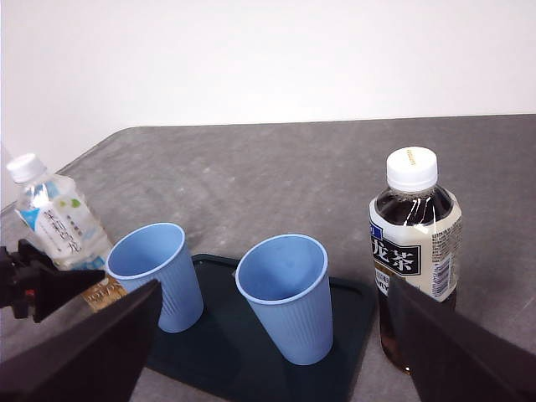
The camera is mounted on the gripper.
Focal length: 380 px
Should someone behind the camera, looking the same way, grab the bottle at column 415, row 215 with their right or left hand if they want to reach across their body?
left
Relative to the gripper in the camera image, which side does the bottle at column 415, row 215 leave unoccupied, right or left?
left
